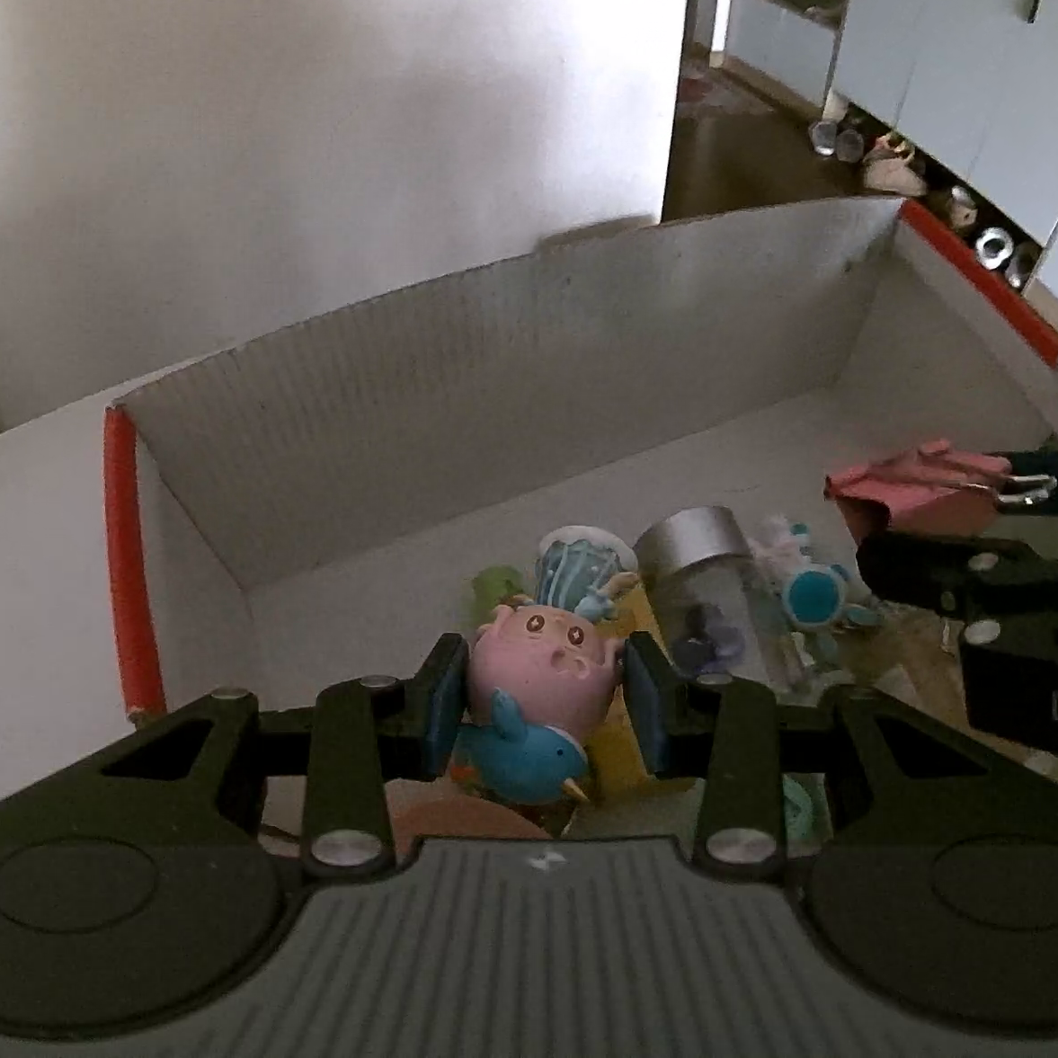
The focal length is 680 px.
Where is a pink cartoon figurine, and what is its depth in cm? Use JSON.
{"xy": [539, 653], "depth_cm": 13.5}
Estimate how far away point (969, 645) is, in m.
0.094
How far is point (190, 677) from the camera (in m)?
0.139
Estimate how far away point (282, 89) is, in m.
0.750
